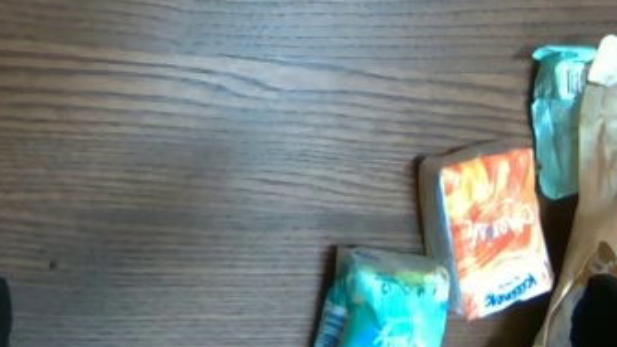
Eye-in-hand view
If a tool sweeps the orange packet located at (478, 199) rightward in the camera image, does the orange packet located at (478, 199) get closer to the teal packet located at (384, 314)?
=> no
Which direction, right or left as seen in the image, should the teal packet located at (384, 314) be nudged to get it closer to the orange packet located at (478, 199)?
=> right
